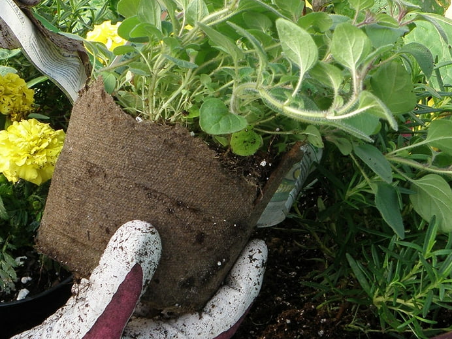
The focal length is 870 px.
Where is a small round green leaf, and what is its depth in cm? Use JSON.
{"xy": [219, 118], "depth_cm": 38.6}
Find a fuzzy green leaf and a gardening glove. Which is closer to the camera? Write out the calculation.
Fuzzy green leaf: at (297, 45), depth ≈ 35.9 cm
Gardening glove: at (128, 287), depth ≈ 40.6 cm
Depths: 35.9 < 40.6
Answer: fuzzy green leaf
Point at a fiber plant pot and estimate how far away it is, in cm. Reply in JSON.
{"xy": [153, 194], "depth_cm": 41.9}
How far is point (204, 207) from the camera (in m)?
0.420
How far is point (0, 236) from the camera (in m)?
0.543
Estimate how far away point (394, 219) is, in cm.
42.7
